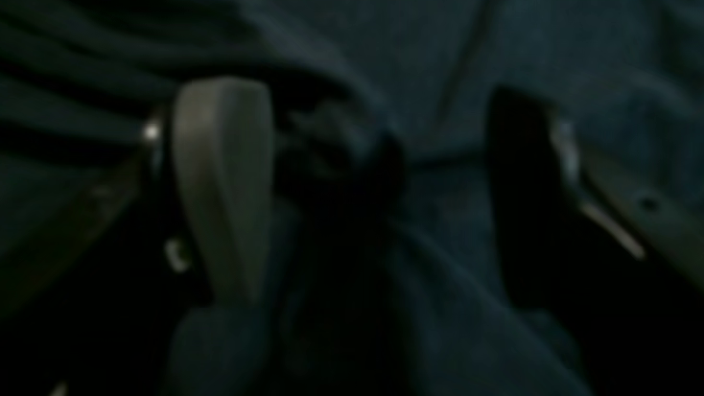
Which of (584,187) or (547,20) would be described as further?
(547,20)

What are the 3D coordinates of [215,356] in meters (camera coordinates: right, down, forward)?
(-0.032, 0.037, 0.128)

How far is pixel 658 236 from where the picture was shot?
66 millimetres

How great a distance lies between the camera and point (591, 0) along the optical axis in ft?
0.446

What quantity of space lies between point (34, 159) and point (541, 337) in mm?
136

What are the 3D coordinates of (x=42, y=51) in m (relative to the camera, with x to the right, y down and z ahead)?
(-0.083, -0.040, 0.143)

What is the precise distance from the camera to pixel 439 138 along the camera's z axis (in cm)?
13.1

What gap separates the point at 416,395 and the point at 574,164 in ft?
0.211

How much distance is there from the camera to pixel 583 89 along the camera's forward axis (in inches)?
5.12

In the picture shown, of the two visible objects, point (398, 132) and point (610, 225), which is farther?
point (398, 132)

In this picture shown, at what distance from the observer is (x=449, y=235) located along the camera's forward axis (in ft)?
0.418

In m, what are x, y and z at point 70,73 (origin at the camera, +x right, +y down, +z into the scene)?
(-0.074, -0.033, 0.141)

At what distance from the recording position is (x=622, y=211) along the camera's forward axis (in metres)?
0.070

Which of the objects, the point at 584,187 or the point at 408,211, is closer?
the point at 584,187

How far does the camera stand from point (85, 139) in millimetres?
139

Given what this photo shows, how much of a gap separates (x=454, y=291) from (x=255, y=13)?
8.7 centimetres

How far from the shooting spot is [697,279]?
59 mm

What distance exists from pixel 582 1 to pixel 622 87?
27mm

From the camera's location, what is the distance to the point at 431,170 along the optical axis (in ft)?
0.428
